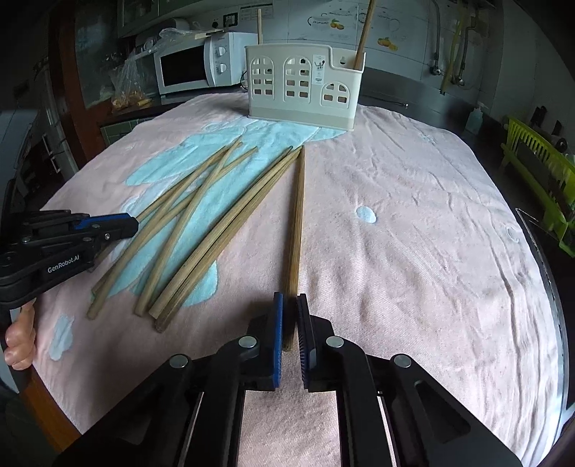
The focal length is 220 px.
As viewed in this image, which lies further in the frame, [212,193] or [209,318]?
[212,193]

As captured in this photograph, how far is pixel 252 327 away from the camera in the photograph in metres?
0.093

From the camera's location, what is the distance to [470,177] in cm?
25.5

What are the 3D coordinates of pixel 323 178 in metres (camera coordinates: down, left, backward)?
(-0.068, -0.038, -0.219)

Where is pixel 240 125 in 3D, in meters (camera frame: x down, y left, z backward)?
(-0.198, 0.077, -0.326)

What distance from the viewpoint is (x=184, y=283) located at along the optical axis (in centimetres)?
13.5

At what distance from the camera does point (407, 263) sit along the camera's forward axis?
0.150 metres

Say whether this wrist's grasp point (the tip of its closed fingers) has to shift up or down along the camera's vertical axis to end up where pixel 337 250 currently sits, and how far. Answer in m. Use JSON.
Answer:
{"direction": "up", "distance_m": 0.032}

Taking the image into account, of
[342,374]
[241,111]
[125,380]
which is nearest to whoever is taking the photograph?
[342,374]

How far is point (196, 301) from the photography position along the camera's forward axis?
13.1cm

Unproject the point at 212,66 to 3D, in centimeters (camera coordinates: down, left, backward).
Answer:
(-68.8, 28.8, -61.3)

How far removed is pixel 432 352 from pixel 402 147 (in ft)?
1.001

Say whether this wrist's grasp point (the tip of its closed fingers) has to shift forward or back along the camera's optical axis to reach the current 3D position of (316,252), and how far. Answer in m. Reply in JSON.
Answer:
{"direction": "forward", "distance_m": 0.028}

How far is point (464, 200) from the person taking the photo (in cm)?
20.9

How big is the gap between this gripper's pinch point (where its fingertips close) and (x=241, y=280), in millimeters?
36

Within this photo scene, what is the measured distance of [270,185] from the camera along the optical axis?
20.7 centimetres

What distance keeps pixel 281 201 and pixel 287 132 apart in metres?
0.167

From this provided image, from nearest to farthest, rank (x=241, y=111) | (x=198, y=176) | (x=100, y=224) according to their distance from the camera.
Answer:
(x=100, y=224) < (x=198, y=176) < (x=241, y=111)

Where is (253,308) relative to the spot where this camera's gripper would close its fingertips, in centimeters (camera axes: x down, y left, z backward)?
(0.2, 2.1, 0.0)

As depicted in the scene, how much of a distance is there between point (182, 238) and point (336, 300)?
0.418 feet

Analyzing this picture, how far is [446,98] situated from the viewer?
2.214 ft

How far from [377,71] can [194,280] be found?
3.689 ft

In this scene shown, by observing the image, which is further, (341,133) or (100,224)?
(341,133)

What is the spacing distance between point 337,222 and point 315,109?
0.779 feet

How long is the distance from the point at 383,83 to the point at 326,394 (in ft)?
3.777

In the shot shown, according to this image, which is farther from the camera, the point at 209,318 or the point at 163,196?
the point at 163,196

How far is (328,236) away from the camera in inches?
6.59
